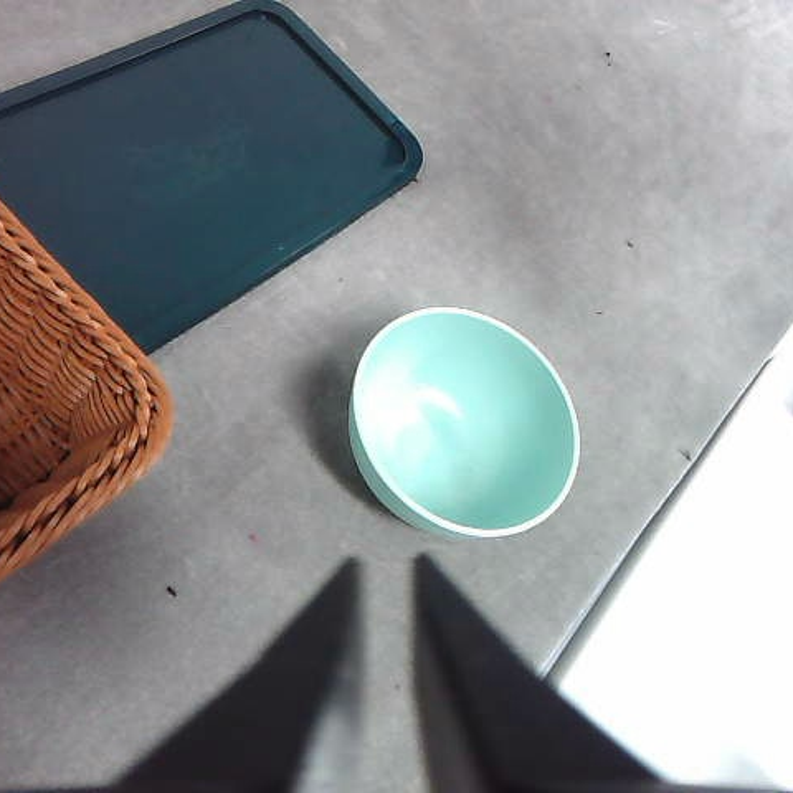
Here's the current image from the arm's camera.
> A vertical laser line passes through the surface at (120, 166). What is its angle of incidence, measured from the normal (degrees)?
0
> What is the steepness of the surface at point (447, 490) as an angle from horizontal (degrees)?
21
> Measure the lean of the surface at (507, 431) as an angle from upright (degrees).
32
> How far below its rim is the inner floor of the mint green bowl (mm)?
46
